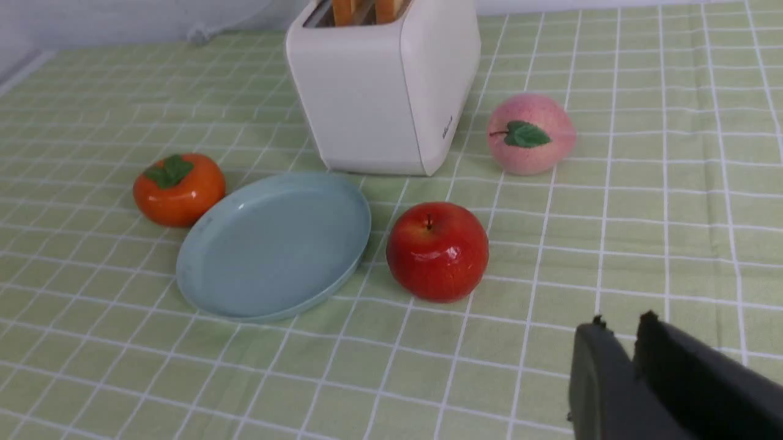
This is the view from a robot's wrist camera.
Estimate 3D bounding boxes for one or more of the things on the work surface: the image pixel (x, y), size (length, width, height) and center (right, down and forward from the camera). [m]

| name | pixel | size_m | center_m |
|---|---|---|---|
| red apple | [438, 252] | [0.067, 0.066, 0.072] | [0.039, 0.036, 0.432] |
| blue plate | [276, 247] | [0.179, 0.167, 0.015] | [-0.110, 0.021, 0.536] |

